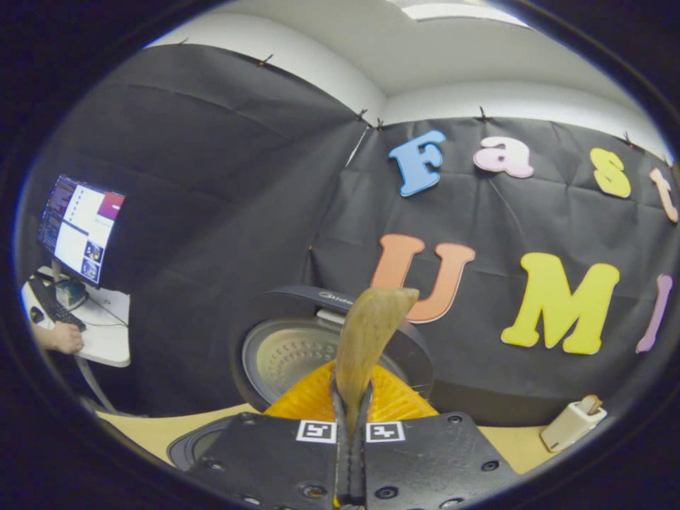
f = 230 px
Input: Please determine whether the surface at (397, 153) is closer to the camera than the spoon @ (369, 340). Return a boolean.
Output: False
